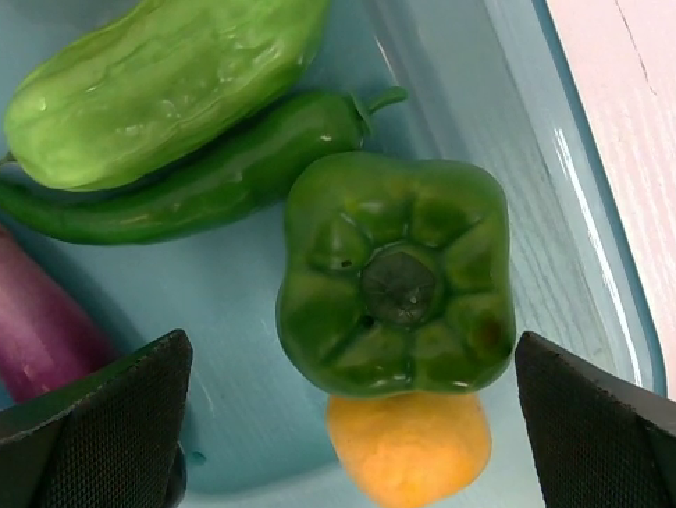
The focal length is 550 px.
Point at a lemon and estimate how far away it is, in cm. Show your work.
Location: (409, 448)
Edges: (338, 456), (491, 449)
Apparent size = sqrt((491 - 338)^2 + (456 - 449)^2) = 153 px
Actual size: about 5.9 cm
Depth = focal length * actual size / apparent size = 550 * 5.9 / 153 = 21.2 cm
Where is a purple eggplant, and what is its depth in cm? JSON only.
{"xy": [6, 302], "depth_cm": 21.2}
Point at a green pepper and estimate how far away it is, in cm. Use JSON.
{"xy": [395, 274], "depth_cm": 15.3}
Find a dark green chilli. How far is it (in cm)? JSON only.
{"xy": [181, 189], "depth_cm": 20.3}
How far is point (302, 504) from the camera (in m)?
0.268
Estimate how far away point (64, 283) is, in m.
0.240
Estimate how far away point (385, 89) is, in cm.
21.8
